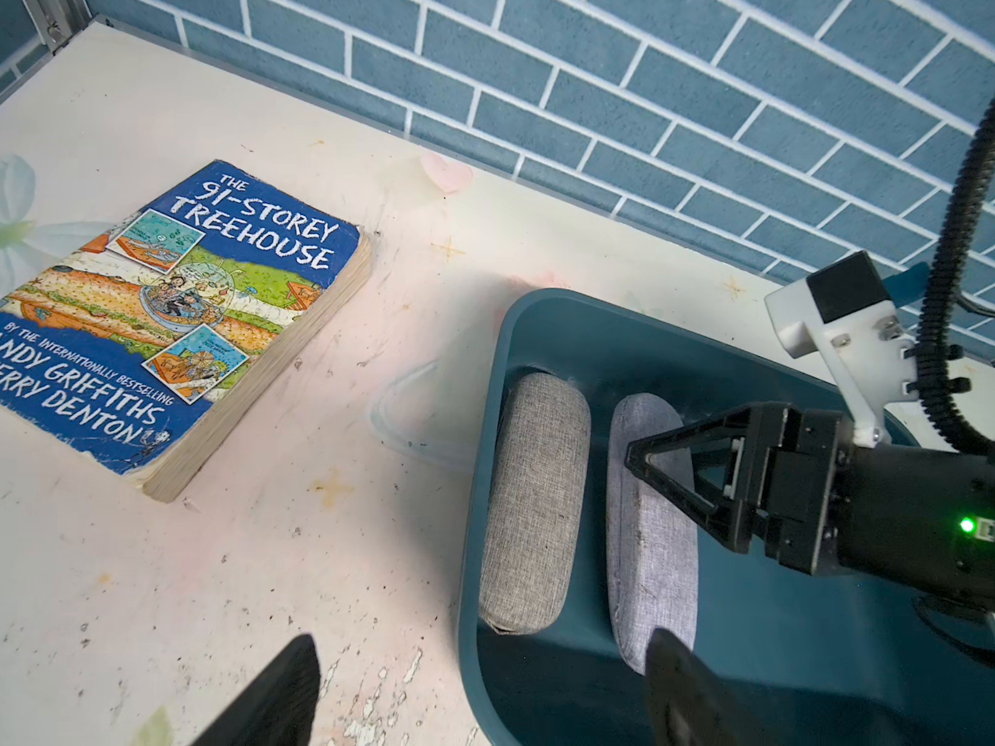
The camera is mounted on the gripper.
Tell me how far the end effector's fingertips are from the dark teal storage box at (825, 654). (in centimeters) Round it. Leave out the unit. 35
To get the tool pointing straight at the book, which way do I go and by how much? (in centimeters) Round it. 19 to the left, 1 up
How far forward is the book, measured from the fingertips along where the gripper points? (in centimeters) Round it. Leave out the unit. 15
